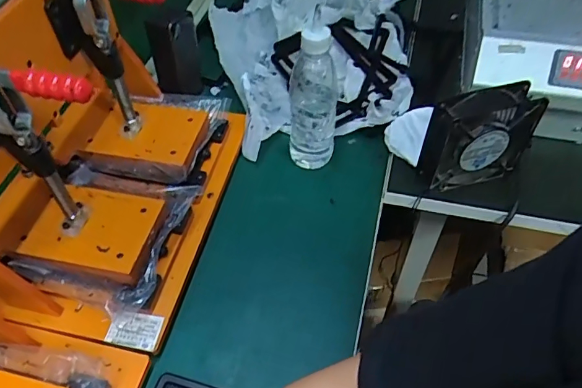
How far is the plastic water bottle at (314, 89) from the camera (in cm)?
56.5
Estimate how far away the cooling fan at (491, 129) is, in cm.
54.6
